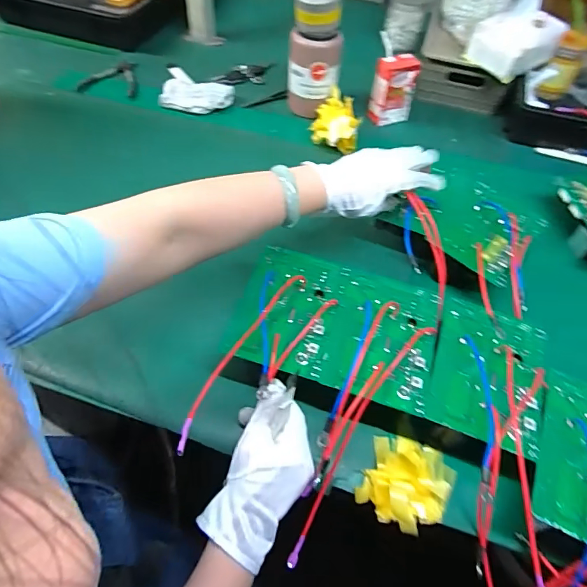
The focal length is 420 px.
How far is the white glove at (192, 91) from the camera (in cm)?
78.8
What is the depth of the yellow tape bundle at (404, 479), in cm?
41.2
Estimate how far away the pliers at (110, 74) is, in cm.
82.8
